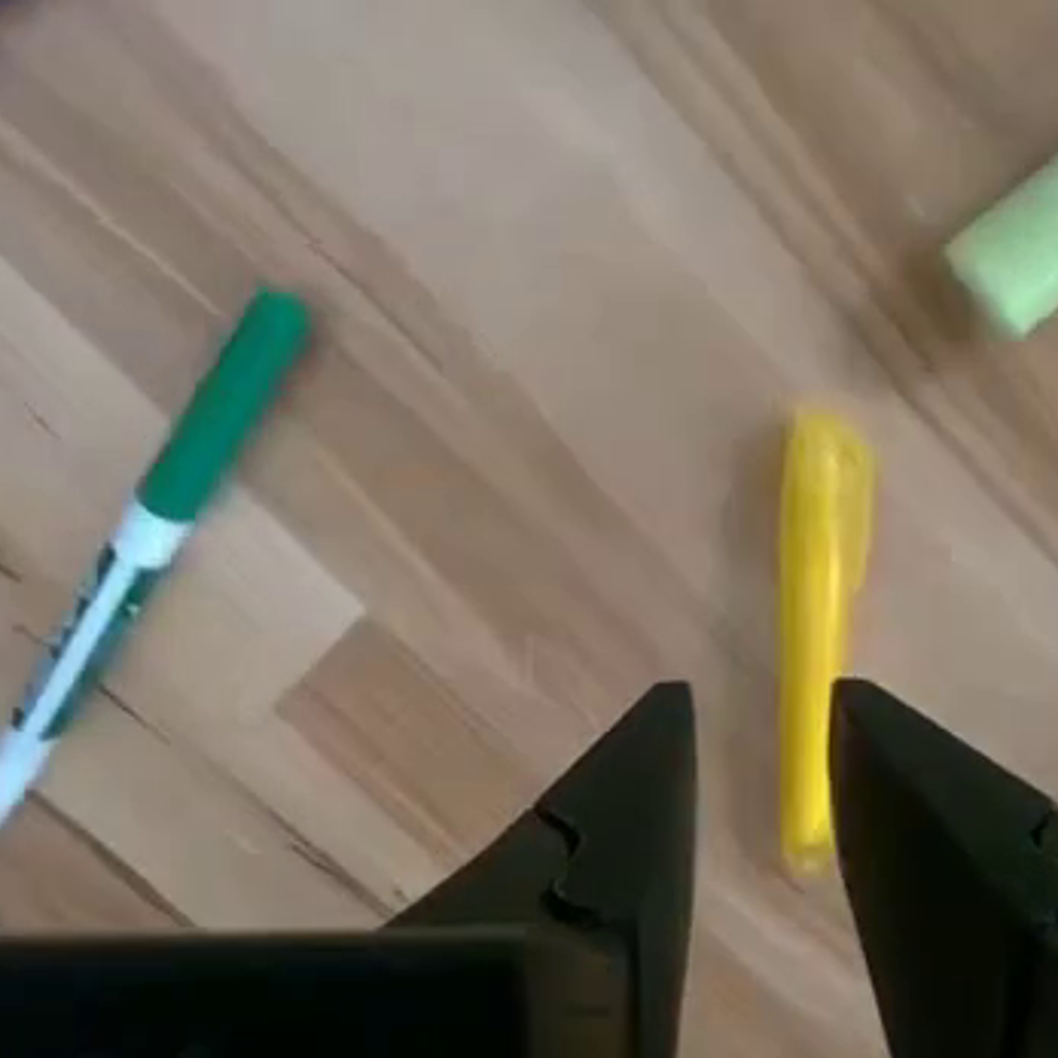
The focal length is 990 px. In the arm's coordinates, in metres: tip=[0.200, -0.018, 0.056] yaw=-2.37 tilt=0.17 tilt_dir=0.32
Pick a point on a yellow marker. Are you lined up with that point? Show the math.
Yellow marker: pixel (818, 623)
Spot straight below the gripper: (798, 550)
Offset right in the picture: about 0.004 m
Offset up in the picture: about -0.013 m
Picture right, in the arm's axes = (cos(yaw), sin(yaw)) = (cos(-2.37), sin(-2.37)) = (-0.717, -0.697)
Picture up, in the arm's axes = (-sin(yaw), cos(yaw)) = (0.697, -0.717)
Move = offset right * picture right + offset up * picture up = 0.004 * (-0.717, -0.697) + (-0.013) * (0.697, -0.717) = (-0.012, 0.007) m
New position = tip + move = (0.200, -0.018) + (-0.012, 0.007) = (0.188, -0.011) m
Distance to move = sqrt((-0.012)^2 + 0.007^2) = 0.014 m
Lined up (within 0.02 m)? 0.014 < 0.02, so yes
